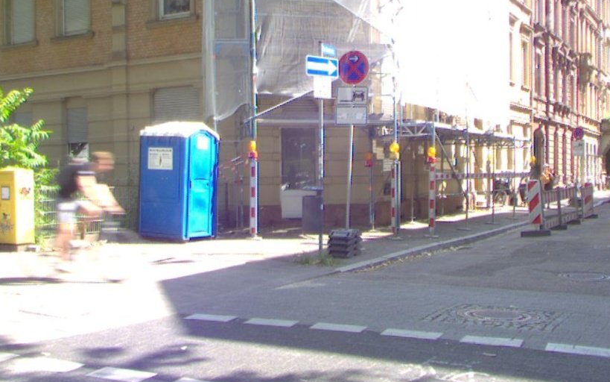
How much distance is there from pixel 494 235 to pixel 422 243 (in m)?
4.50

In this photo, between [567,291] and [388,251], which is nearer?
[567,291]

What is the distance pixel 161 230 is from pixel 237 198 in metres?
3.37

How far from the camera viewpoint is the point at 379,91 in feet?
62.3

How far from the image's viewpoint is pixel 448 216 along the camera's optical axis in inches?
903

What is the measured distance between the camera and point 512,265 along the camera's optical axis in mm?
12466

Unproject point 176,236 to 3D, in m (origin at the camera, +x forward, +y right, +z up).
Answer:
(14.00, -2.49, -0.84)

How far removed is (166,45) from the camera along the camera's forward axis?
18450 mm

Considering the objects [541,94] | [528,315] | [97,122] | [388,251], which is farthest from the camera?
[541,94]

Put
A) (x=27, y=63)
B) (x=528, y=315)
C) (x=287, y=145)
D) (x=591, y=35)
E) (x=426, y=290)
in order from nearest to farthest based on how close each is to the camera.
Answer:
(x=528, y=315) < (x=426, y=290) < (x=287, y=145) < (x=27, y=63) < (x=591, y=35)

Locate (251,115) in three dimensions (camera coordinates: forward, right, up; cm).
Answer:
(1760, -131, 176)

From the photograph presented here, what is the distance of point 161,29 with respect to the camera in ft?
60.7

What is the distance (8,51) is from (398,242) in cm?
1342

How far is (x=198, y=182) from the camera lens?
14.3 meters

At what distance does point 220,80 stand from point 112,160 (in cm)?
423

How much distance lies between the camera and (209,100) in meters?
16.0

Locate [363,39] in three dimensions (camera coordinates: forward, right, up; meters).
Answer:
(16.91, 1.33, 3.36)

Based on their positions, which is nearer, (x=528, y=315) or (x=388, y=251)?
(x=528, y=315)

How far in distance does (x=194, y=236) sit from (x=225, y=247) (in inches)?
34.2

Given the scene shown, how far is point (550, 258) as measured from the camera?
534 inches

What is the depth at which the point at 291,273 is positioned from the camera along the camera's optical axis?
1073 cm

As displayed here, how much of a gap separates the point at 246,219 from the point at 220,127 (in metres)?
2.25

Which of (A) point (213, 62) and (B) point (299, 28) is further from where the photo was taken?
(B) point (299, 28)
